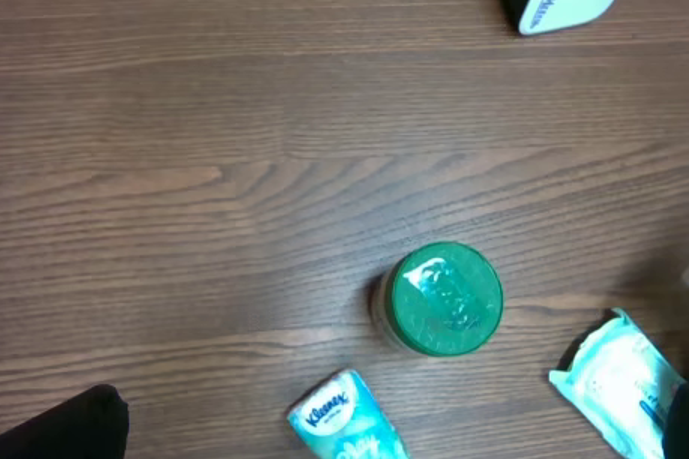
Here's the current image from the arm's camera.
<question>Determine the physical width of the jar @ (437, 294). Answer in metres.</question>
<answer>approx. 0.069 metres</answer>
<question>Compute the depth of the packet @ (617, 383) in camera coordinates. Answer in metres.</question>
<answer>approx. 0.338 metres</answer>
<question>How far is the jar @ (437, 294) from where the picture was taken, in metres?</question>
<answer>approx. 0.270 metres</answer>
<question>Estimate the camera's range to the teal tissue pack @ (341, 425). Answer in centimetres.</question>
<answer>approx. 30.2 centimetres</answer>
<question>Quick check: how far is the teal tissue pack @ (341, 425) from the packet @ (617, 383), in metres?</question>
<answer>approx. 0.194 metres</answer>
